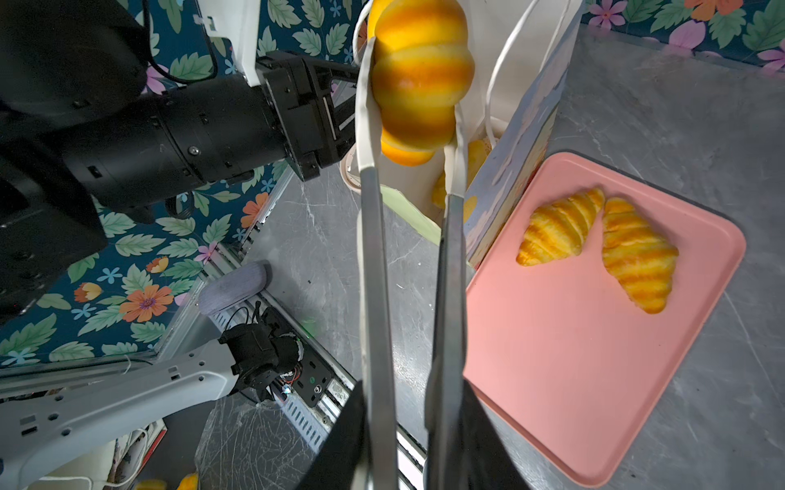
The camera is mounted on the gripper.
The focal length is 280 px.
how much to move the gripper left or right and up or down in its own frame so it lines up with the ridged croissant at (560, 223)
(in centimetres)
To line the gripper up with the ridged croissant at (560, 223) in its own frame, it should move 21.5cm to the right and 7.3cm down.
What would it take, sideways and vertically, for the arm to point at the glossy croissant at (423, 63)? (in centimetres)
0.7cm to the right and 9.5cm up to line up with the glossy croissant at (423, 63).
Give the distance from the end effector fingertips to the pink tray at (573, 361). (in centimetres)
Estimated at 39.4cm.
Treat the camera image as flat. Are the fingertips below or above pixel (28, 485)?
The fingertips appear above pixel (28, 485) in the camera image.
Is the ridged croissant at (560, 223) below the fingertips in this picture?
No.
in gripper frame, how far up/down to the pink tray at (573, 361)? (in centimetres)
For the arm to point straight at the pink tray at (573, 361), its up/down shift in the tool frame is 23.7cm down.
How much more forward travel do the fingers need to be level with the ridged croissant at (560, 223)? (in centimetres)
Roughly 29.3cm.
